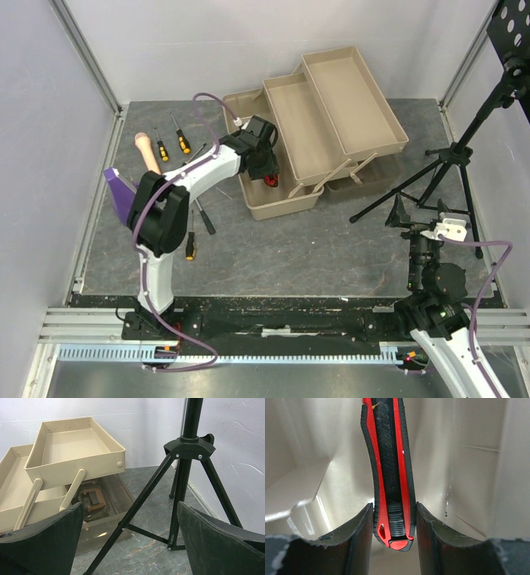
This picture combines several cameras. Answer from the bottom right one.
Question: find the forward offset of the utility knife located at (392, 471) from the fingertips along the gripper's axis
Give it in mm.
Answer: 7mm.

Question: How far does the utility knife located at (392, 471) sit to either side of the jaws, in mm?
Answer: Left: 2mm.

